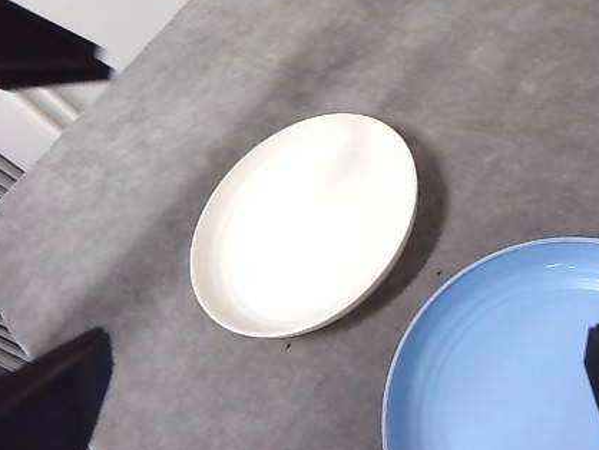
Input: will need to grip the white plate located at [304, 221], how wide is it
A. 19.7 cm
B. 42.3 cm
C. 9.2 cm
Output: A
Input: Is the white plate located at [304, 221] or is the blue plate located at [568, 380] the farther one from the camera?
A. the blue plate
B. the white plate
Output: B
